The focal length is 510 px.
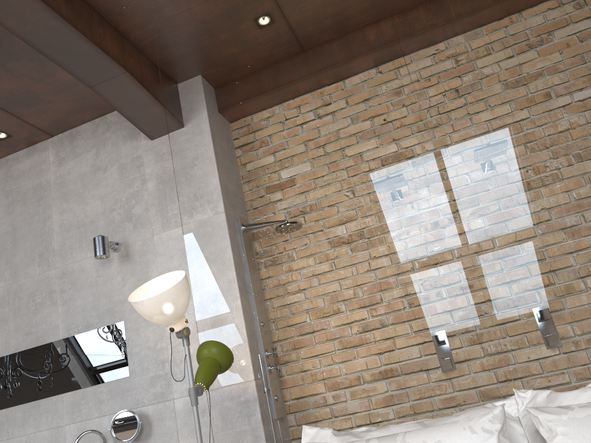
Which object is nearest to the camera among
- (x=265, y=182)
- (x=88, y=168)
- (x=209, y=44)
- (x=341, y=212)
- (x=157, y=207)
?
(x=341, y=212)

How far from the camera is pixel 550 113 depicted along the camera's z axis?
2.35 m

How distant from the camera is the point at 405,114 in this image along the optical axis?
2578 millimetres

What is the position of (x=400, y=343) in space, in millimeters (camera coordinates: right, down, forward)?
(475, 551, 2310)

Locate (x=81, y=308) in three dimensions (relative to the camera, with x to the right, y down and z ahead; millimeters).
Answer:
(-1554, 629, 3709)

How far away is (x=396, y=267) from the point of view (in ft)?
7.88

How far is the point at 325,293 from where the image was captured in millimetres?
2484

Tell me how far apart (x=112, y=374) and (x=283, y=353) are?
62.9 inches

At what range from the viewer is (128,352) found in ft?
11.4

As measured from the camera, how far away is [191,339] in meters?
3.36

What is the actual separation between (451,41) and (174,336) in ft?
8.05

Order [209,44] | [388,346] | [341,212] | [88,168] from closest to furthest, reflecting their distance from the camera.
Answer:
[388,346] < [341,212] < [209,44] < [88,168]

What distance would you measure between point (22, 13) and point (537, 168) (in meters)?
2.66

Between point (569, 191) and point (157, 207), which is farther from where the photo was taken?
point (157, 207)

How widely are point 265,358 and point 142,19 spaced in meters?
2.24

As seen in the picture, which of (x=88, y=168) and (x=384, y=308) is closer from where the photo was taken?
(x=384, y=308)

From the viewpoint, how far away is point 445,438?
1679mm

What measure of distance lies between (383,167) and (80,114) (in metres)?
2.65

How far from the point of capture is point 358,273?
2455 millimetres

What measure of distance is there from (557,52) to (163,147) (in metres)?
2.64

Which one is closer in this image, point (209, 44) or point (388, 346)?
point (388, 346)

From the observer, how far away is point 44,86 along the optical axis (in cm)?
364

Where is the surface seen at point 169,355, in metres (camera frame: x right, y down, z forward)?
(-0.83, 0.89, 3.38)
